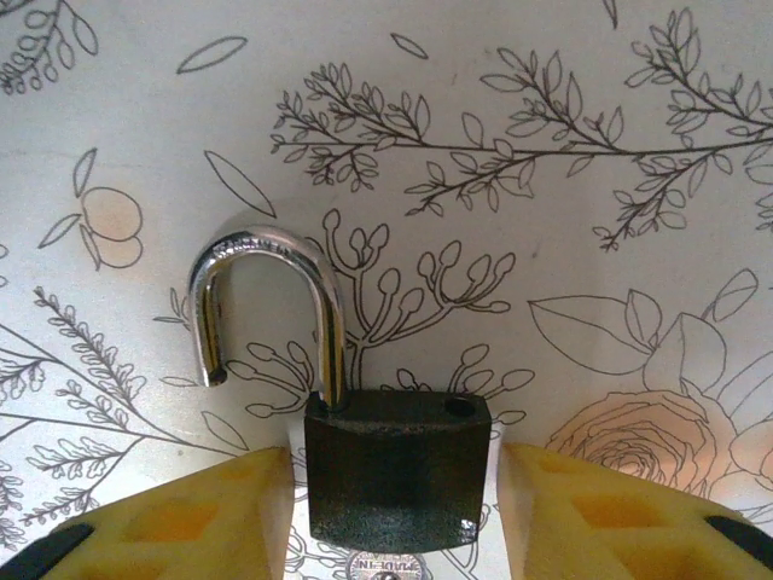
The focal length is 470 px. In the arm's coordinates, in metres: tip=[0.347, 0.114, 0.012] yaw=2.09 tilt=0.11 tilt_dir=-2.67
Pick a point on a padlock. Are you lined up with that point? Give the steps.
Padlock: at (395, 458)
Spot straight below the gripper: (395, 469)
Error right in the image ≈ 0.000 m
Error up in the image ≈ 0.012 m
Image right, in the arm's axes = (cos(yaw), sin(yaw)) = (cos(2.09), sin(2.09)) = (-0.496, 0.868)
Image up, in the arm's axes = (-sin(yaw), cos(yaw)) = (-0.868, -0.496)
Move = error right * image right + error up * image up = 0.000 * (-0.496, 0.868) + 0.012 * (-0.868, -0.496) = (-0.010, -0.006) m
Goal = tip + move = (0.347, 0.114) + (-0.010, -0.006) = (0.337, 0.108) m
Length of the move = sqrt((-0.010)^2 + (-0.006)^2) = 0.012 m
Lined up (within 0.02 m)? 0.012 < 0.02, so yes
